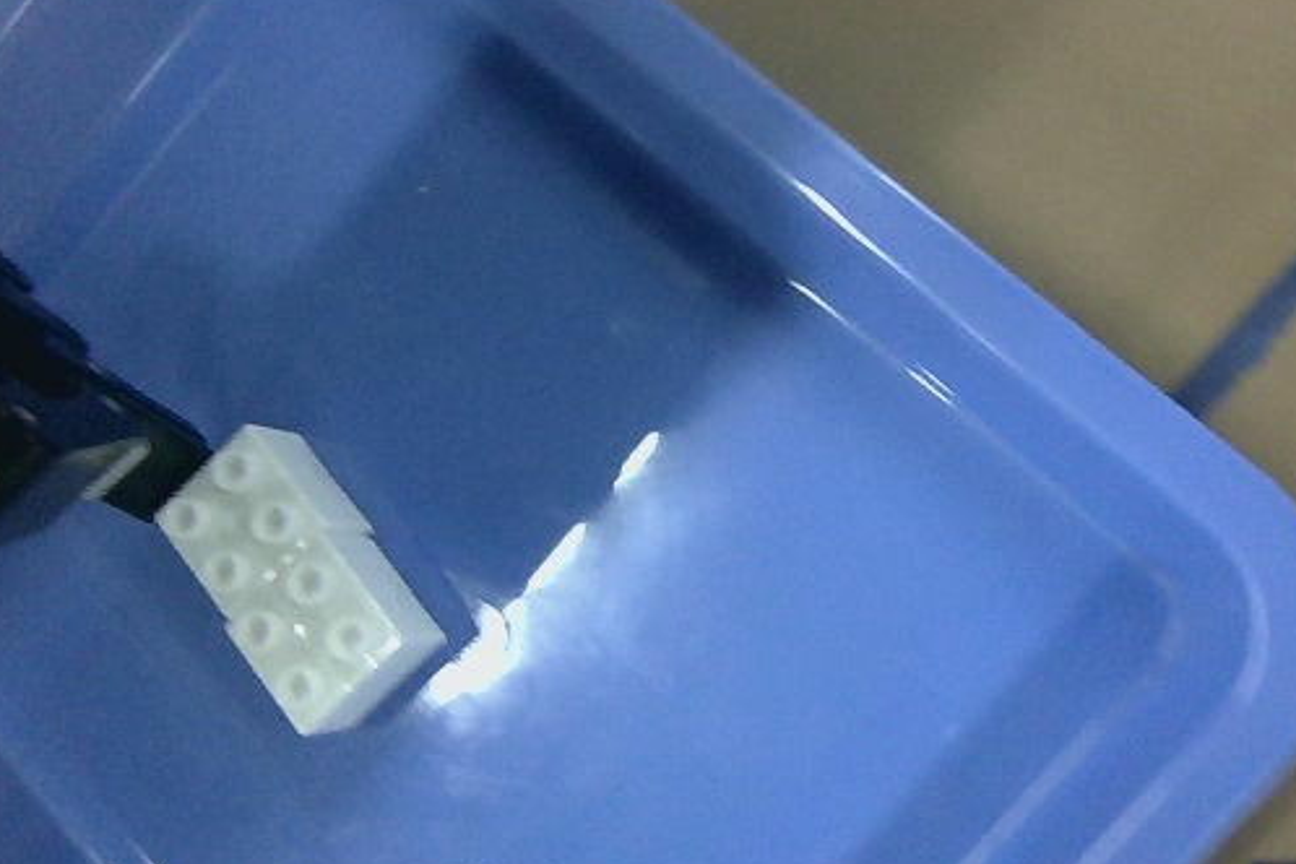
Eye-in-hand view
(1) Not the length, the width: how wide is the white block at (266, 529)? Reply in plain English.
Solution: The width of the white block at (266, 529) is 3.6 cm.
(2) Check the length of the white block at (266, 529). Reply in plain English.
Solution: In the real world, the longest dimension of the white block at (266, 529) is about 6.5 cm.
